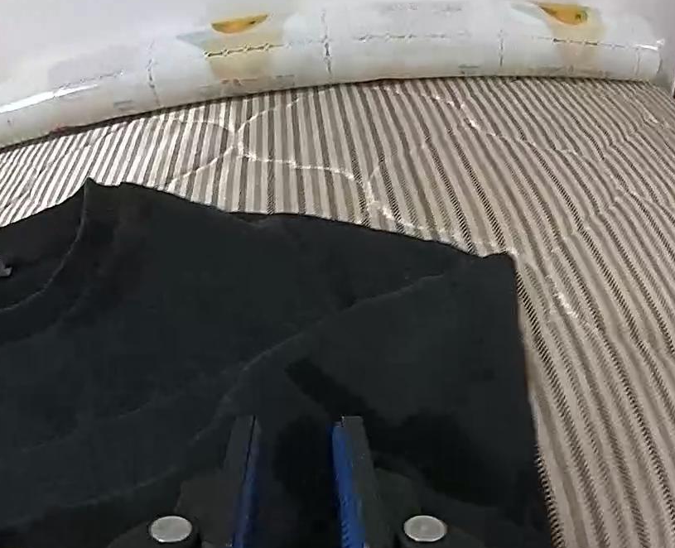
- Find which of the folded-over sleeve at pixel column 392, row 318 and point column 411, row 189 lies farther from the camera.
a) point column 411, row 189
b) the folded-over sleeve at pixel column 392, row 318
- a
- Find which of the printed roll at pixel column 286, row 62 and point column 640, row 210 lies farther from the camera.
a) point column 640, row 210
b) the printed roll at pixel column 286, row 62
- b
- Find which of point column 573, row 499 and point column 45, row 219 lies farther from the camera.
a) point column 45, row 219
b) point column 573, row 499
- a
